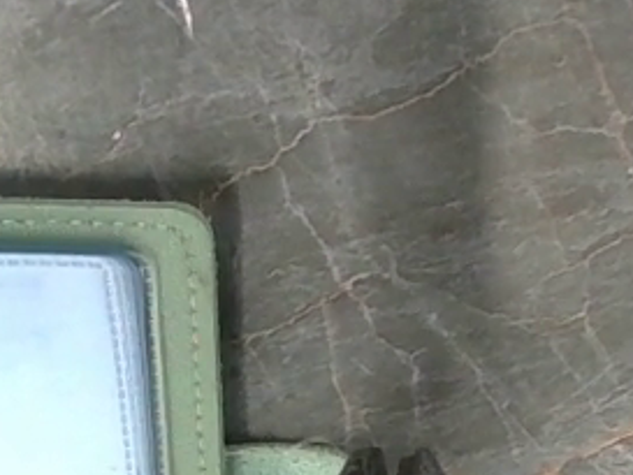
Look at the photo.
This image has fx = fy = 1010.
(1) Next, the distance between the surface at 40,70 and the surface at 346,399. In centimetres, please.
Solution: 6.6
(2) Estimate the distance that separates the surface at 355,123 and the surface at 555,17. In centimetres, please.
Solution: 3.1
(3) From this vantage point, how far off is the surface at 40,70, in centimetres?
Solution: 14.0
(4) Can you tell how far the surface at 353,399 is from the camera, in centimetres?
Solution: 16.0
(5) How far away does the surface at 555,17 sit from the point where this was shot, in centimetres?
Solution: 13.8
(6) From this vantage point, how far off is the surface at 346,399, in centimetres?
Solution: 16.0
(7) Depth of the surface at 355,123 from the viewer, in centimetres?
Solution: 14.3
